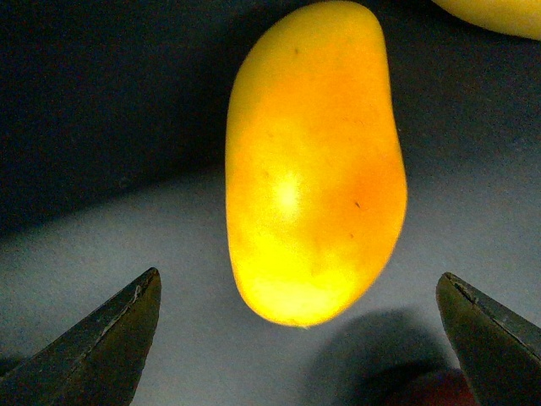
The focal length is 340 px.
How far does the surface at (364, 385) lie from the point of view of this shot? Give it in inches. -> Roughly 6 inches.
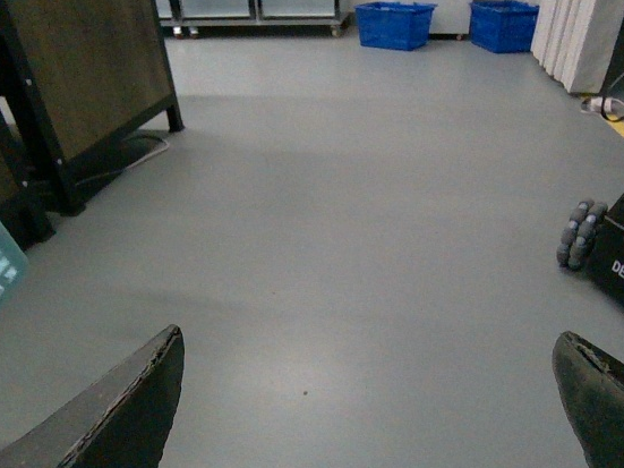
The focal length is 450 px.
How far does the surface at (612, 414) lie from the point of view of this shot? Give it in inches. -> Roughly 3 inches.
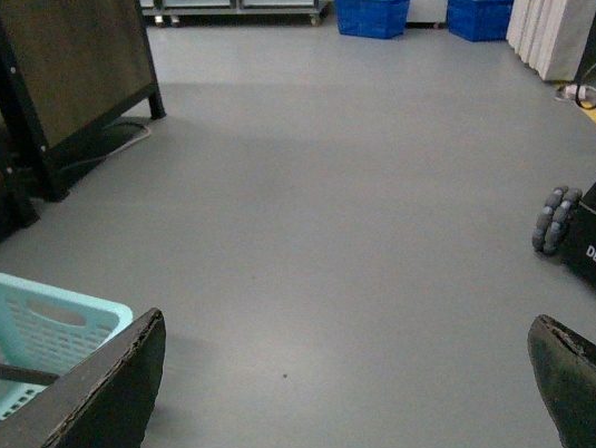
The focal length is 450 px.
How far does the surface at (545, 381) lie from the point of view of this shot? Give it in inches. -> Roughly 4 inches.
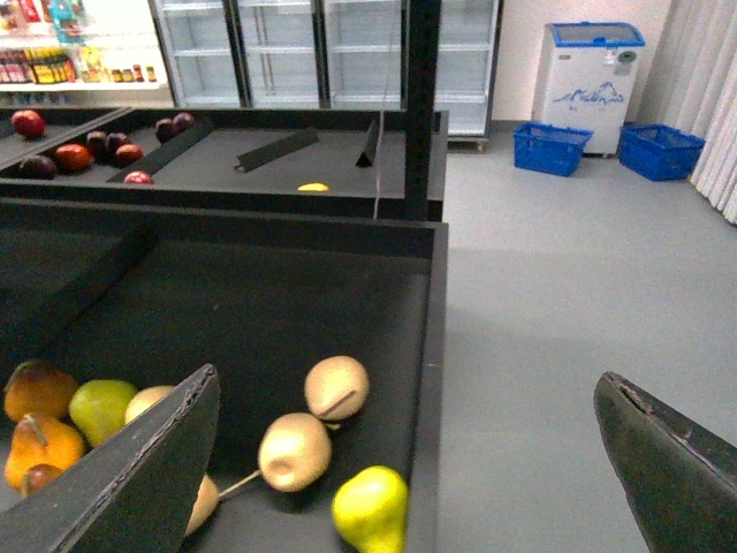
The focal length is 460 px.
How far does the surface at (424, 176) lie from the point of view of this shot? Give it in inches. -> Roughly 36 inches.
